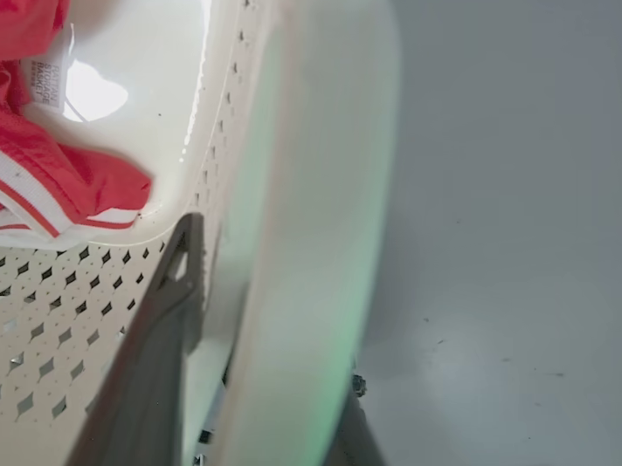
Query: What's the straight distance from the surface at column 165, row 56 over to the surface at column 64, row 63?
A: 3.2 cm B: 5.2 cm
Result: B
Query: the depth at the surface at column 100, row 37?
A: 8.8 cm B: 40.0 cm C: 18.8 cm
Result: C
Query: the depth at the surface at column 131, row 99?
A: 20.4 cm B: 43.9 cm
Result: A
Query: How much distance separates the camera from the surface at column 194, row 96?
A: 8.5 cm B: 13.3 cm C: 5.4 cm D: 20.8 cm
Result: D
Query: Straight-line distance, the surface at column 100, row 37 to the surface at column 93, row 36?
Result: 0.3 cm
